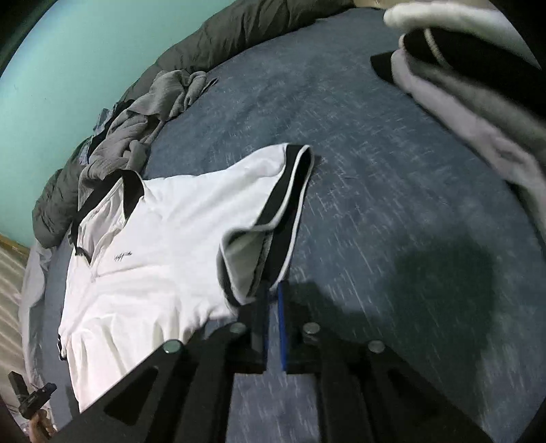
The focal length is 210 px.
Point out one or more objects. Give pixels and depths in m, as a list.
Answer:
- crumpled grey garment (143,112): 0.409 m
- sleeve cuff (283,211): 0.159 m

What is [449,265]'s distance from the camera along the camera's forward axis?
0.095 m

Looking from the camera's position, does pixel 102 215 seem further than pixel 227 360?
Yes

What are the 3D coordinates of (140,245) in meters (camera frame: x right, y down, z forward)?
(-0.164, 0.017, 0.225)

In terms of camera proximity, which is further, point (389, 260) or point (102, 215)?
point (102, 215)

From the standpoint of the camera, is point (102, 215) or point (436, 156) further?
point (102, 215)

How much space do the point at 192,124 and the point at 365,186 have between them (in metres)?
0.359

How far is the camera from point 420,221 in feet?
0.377

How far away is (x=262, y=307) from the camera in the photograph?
9.6cm

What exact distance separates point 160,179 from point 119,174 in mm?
127

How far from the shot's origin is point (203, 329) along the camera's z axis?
6.10 inches

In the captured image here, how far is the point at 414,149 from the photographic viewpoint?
0.445ft

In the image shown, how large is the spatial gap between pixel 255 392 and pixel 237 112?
1.146ft

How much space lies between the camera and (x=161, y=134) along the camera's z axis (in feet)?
1.421

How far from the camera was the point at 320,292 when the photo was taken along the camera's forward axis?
0.433 feet

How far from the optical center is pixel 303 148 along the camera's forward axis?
165 mm

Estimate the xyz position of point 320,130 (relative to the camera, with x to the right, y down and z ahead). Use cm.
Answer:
(5.0, -10.5, 19.3)

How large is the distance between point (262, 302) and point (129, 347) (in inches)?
8.10
